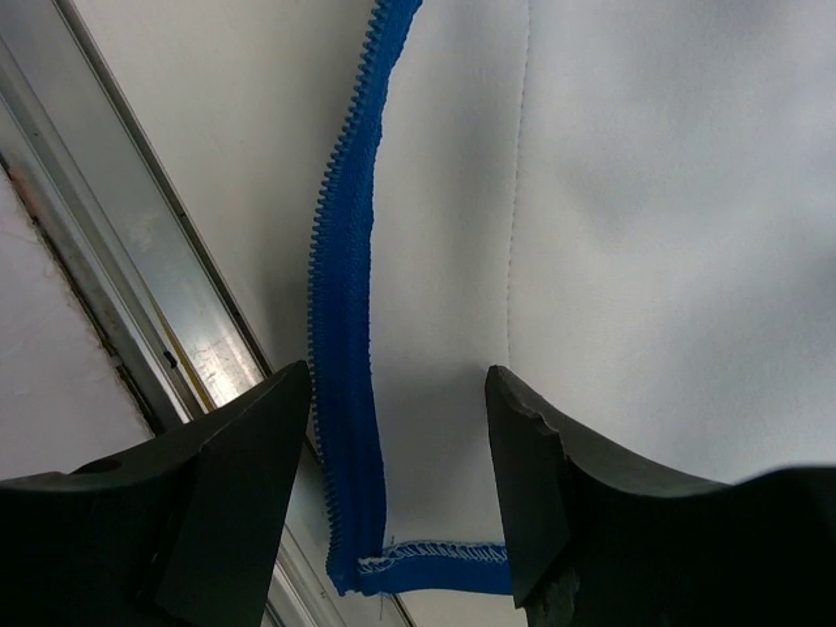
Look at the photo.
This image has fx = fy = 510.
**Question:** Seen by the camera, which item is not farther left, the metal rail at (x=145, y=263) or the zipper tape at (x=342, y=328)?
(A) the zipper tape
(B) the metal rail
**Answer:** A

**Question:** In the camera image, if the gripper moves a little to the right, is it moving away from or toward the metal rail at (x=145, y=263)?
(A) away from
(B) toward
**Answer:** A

